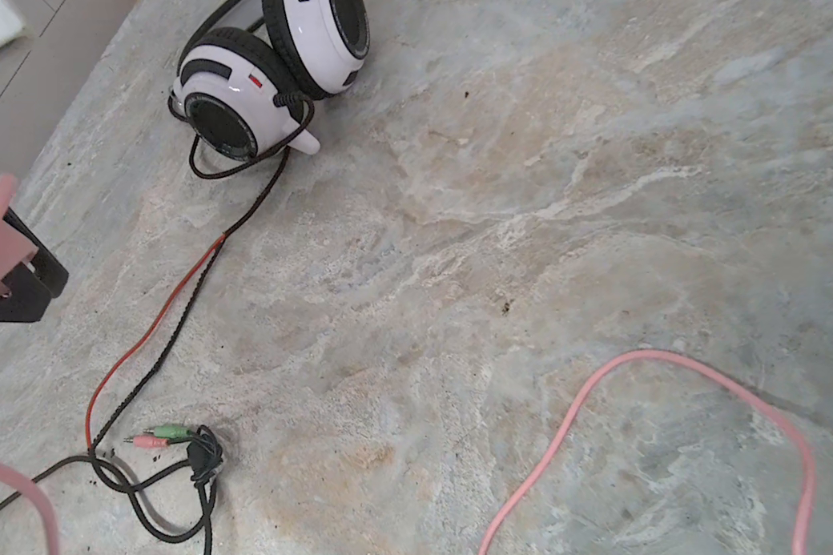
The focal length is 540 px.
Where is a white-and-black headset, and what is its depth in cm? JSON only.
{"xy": [248, 88], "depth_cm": 39.8}
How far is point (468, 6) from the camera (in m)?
0.44
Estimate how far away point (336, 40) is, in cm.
40.3
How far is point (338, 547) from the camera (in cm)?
32.8
